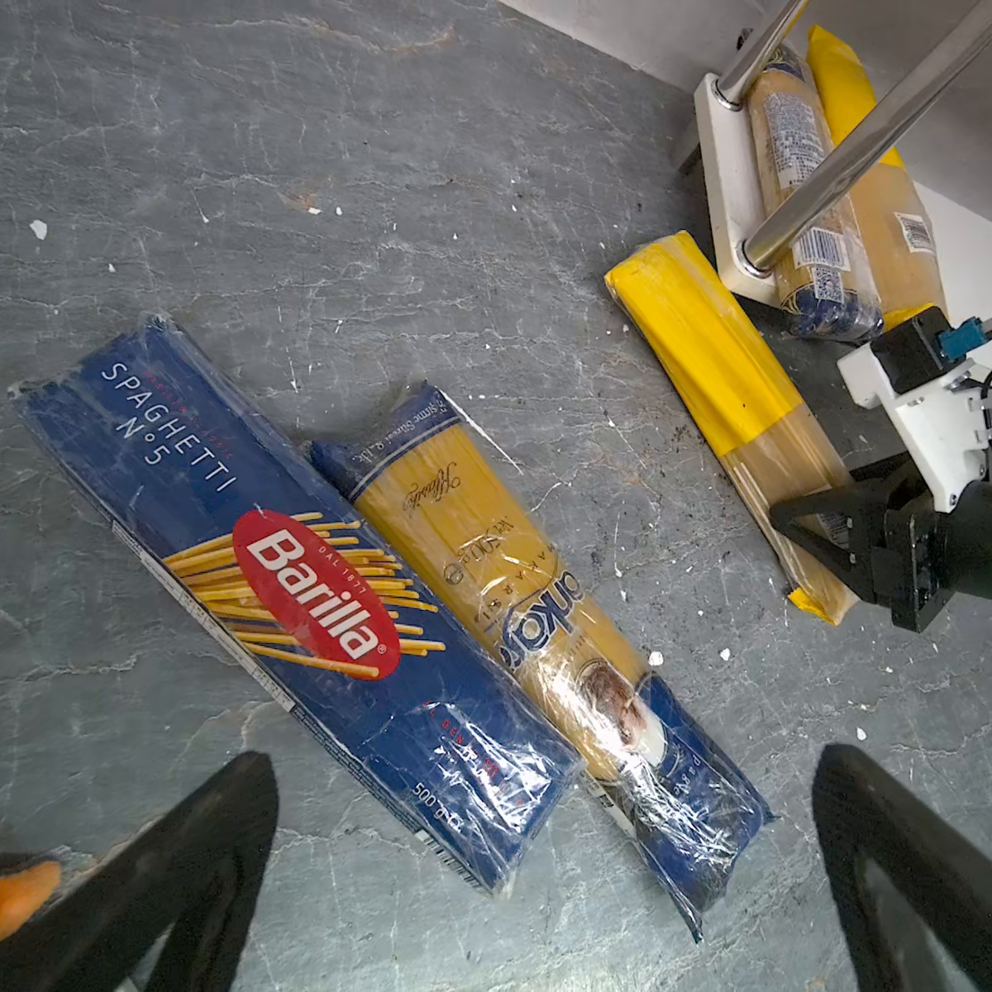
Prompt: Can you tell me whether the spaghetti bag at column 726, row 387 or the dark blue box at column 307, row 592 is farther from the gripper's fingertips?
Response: the spaghetti bag

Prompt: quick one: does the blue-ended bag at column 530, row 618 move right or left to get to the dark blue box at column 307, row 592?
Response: left

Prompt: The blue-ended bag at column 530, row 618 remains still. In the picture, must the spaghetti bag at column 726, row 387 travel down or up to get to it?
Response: down

